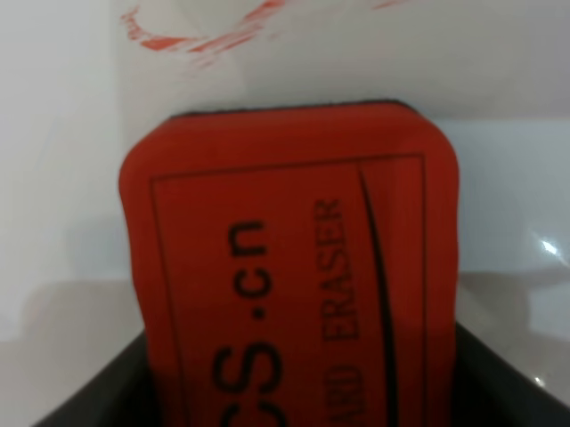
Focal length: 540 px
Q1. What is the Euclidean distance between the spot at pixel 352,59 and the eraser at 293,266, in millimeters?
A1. Around 38 millimeters.

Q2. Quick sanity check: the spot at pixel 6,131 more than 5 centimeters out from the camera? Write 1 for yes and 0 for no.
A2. 1

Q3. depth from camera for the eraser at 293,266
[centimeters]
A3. I'd estimate 8.9 centimeters.

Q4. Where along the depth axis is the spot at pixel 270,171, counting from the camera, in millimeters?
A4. Around 85 millimeters.

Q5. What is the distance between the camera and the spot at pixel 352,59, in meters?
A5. It's roughly 0.095 meters from the lens.

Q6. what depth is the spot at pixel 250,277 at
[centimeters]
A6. Maybe 8.9 centimeters.

